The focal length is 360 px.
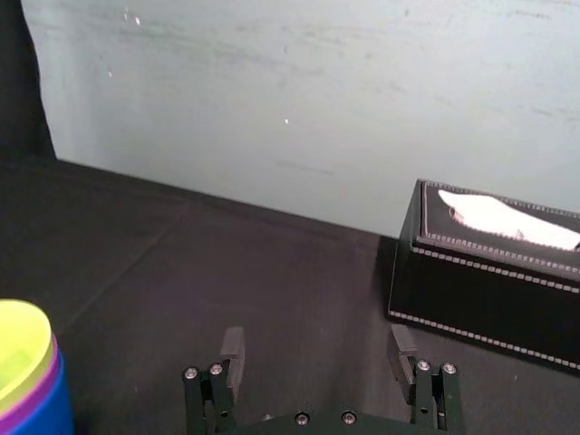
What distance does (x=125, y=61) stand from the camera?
736mm

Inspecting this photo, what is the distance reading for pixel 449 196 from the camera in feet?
1.127

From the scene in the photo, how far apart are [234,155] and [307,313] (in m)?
0.511

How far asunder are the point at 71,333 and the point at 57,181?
28.9 cm

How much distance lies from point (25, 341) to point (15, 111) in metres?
0.711

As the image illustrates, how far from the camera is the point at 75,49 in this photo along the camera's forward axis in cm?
75.6

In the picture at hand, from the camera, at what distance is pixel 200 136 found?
0.771 metres

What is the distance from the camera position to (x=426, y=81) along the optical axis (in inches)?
23.18

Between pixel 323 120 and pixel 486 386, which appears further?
pixel 323 120

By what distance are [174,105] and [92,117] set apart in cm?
23.2

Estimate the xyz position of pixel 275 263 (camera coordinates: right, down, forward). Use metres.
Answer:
(-0.019, 0.044, 0.393)

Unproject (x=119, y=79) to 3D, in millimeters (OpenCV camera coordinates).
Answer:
(-375, -310, 761)

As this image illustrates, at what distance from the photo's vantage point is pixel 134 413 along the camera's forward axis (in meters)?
0.240

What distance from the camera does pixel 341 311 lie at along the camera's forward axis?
1.123 ft

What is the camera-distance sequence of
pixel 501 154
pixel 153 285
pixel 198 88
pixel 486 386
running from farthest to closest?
pixel 198 88 > pixel 501 154 > pixel 153 285 > pixel 486 386

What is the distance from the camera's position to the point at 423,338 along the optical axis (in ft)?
1.065

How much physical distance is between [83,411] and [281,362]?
0.464 ft

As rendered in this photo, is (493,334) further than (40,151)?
No

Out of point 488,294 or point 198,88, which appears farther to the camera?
point 198,88

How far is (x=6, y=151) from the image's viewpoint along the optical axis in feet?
1.805

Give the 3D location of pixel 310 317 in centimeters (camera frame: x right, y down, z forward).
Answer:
(1.6, 8.8, 33.1)

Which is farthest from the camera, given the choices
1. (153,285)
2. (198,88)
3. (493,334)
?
(198,88)

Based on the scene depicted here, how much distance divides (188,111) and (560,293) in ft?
2.307
